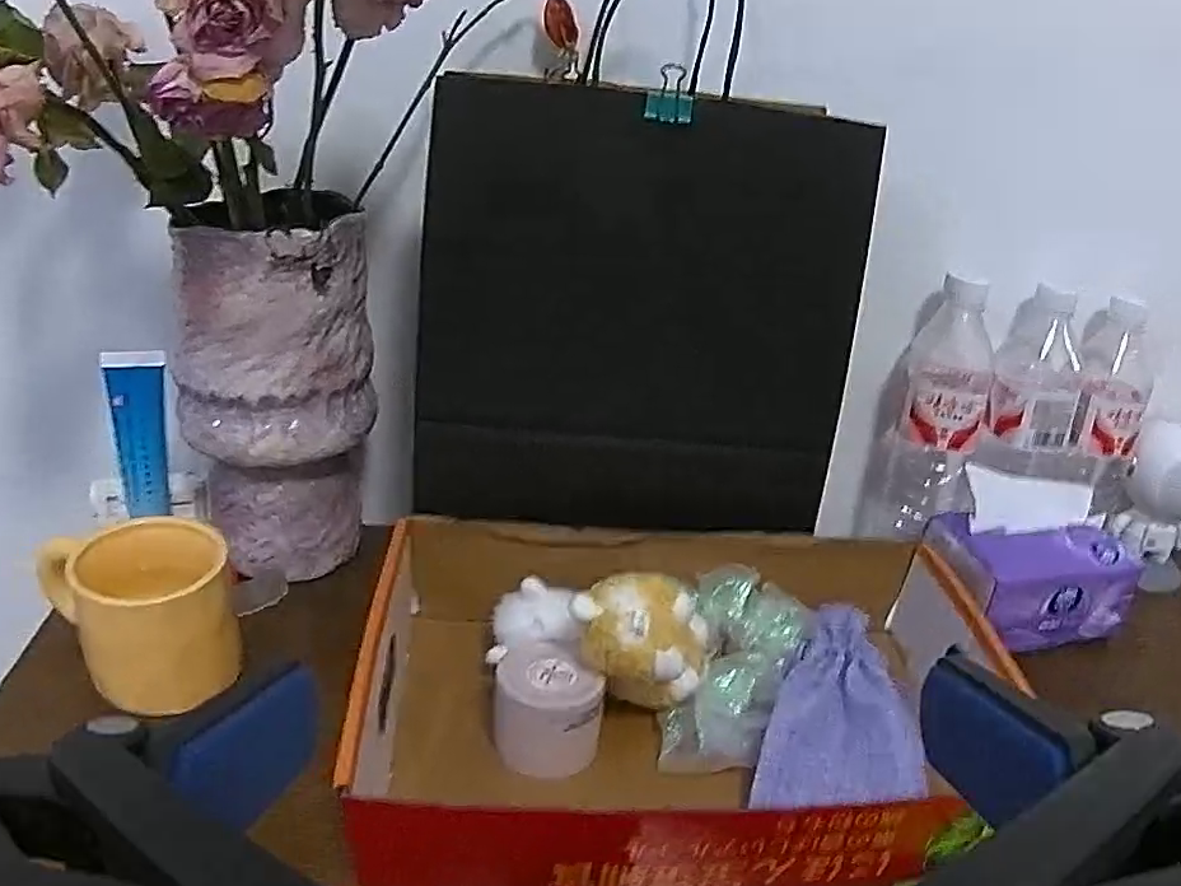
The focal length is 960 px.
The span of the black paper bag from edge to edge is 250 millimeters.
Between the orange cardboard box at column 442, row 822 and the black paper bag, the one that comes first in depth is the orange cardboard box.
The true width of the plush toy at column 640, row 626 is 60 millimeters.
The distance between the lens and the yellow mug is 447 millimeters.
